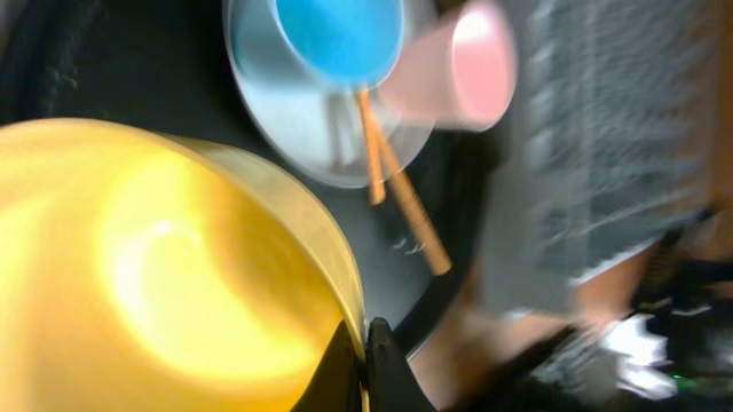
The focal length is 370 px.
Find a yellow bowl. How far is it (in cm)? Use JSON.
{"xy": [181, 286], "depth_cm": 14.1}
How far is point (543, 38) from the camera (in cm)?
35.6
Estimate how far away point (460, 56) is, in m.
0.285
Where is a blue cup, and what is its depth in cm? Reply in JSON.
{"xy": [312, 44], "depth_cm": 18.3}
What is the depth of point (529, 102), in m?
0.366
